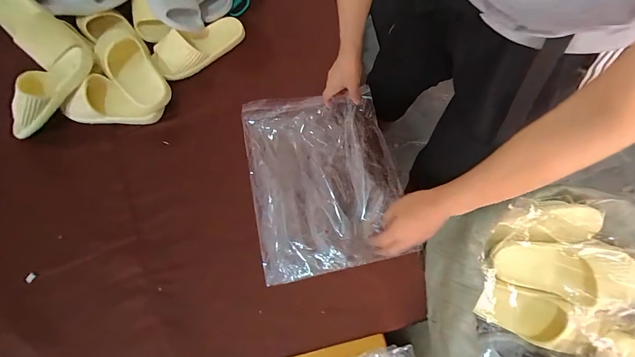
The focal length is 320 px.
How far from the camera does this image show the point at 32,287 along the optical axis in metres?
0.662

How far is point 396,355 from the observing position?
0.506 metres

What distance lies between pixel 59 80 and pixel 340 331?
32.43 inches

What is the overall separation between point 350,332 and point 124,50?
82.3 cm

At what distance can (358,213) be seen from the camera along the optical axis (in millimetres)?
646

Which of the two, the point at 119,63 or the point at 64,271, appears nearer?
the point at 64,271

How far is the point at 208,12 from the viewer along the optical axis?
2.680 feet

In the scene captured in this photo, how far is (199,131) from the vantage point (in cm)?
80.7

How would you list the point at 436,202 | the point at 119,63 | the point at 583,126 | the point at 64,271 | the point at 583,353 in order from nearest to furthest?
the point at 583,126 < the point at 436,202 < the point at 583,353 < the point at 64,271 < the point at 119,63

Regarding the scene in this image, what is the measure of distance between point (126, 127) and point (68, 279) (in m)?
0.356

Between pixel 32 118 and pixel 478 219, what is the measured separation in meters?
0.986

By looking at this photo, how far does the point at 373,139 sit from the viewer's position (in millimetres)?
694

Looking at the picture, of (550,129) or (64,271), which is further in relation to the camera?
(64,271)

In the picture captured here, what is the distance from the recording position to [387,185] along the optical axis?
2.147 feet

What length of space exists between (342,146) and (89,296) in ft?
2.196

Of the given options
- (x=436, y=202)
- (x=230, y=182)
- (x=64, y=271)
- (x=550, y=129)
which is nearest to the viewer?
(x=550, y=129)

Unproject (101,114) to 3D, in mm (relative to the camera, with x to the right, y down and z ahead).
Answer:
(-493, -146, 720)

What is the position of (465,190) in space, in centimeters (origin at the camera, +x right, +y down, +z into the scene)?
(18.6, 1.5, 39.7)

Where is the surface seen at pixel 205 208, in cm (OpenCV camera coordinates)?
(-30.6, 8.2, 86.1)

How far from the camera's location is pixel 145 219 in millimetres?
708

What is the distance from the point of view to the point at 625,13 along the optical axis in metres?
0.239

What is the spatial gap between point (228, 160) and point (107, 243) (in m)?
0.356

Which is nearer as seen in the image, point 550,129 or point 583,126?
point 583,126
